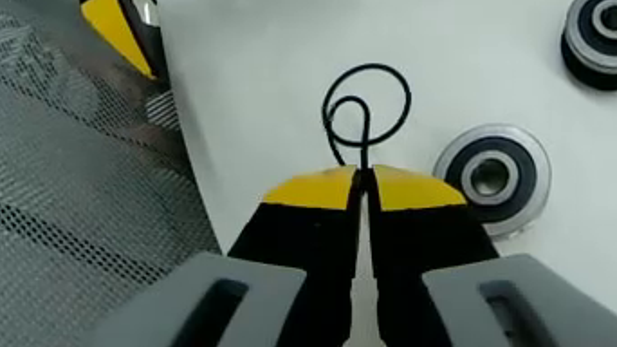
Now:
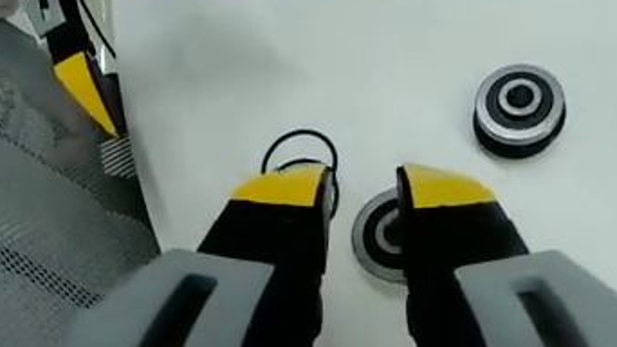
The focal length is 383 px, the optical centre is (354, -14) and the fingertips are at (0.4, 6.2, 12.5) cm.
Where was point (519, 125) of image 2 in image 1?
[616, 51]
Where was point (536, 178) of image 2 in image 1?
out of view
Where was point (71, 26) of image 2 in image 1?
out of view
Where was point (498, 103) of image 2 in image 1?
[592, 26]
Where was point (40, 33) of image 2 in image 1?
out of view
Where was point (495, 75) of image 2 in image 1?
out of view
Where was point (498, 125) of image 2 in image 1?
[594, 50]
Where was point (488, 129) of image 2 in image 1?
[582, 55]
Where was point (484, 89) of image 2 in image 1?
[574, 11]
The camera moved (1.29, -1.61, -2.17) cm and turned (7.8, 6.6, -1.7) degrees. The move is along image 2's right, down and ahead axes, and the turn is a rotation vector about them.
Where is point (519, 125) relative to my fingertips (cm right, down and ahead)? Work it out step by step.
Same point in image 1: (616, 51)
Lens distortion: too large to triangulate
Depth by eye ≈ 14.5 cm
Right of the camera ≈ 7.1 cm
Down from the camera ≈ 5.9 cm
From the fingertips = (right, down, depth) − fingertips = (7.1, 5.9, 14.5) − (0.4, 6.2, 12.5) = (6.7, -0.3, 2.0) cm
Between the fingers? no
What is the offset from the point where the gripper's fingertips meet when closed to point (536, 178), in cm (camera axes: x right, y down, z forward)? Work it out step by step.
Same point in image 1: out of view, so can't triangulate
Depth by eye ≈ 13.9 cm
Right of the camera ≈ 8.0 cm
Down from the camera ≈ 8.4 cm
From the fingertips = (right, down, depth) − fingertips = (8.0, 8.4, 13.9) − (0.4, 6.2, 12.5) = (7.6, 2.2, 1.4) cm
Between the fingers? no
